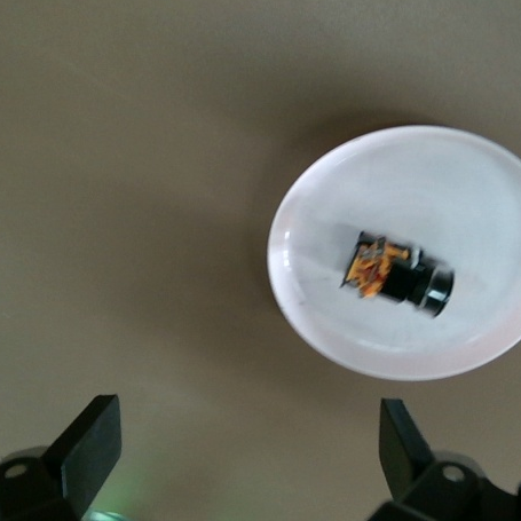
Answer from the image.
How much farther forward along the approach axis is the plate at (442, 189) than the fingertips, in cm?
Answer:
approximately 12 cm
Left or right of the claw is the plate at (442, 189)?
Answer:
right
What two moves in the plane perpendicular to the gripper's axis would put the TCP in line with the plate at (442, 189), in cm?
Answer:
right: 11 cm, up: 8 cm
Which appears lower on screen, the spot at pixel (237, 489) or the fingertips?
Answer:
the spot at pixel (237, 489)
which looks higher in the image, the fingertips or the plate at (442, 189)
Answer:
the plate at (442, 189)
